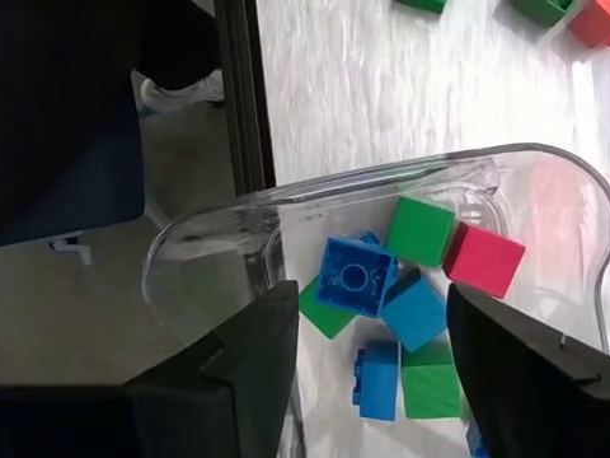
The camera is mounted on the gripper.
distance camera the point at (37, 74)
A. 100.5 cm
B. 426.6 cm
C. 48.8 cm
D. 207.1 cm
C
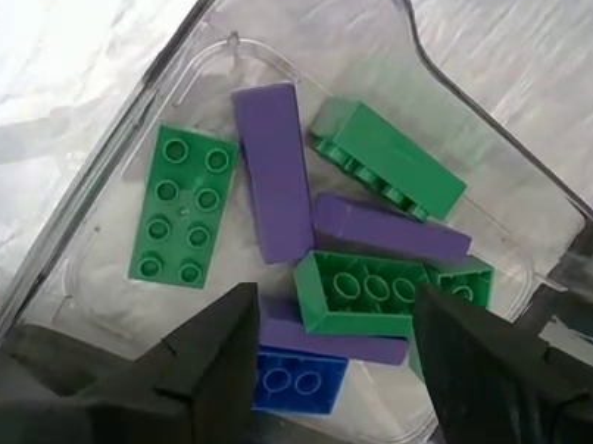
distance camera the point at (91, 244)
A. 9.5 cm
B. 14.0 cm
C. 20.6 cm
C
